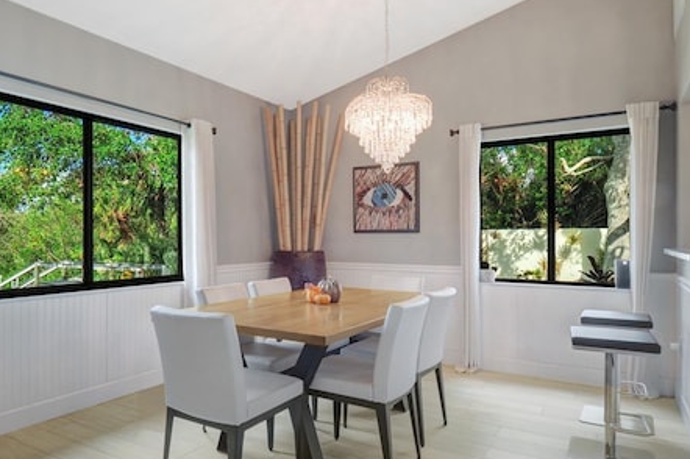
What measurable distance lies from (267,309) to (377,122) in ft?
4.58

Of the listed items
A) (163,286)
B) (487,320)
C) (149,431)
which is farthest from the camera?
(487,320)

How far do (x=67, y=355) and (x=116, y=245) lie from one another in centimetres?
89

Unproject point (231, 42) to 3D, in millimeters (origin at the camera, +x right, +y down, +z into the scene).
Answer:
(-922, -1488, 4052)

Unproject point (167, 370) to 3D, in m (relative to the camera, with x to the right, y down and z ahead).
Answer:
(-0.79, 0.63, 2.10)

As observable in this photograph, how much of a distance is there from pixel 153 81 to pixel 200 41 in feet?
1.59

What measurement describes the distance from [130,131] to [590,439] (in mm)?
3775

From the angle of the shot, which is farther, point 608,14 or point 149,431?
point 608,14

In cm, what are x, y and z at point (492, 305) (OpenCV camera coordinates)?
(129, 68, 460)

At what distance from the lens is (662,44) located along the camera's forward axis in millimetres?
4129

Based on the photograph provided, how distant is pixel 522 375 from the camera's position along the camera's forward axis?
440 centimetres

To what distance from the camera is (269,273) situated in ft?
16.9

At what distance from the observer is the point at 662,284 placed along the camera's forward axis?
4.04m

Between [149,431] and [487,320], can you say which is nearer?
[149,431]

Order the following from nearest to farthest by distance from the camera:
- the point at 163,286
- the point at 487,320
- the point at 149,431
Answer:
the point at 149,431 < the point at 163,286 < the point at 487,320

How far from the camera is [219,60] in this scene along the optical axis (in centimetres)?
421

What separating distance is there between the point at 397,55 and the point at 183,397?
12.9 feet

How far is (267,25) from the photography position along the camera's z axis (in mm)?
3992

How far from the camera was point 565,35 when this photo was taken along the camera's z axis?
14.6ft

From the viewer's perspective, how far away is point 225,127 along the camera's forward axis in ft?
15.3

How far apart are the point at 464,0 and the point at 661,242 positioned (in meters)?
2.42

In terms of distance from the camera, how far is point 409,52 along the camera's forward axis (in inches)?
196
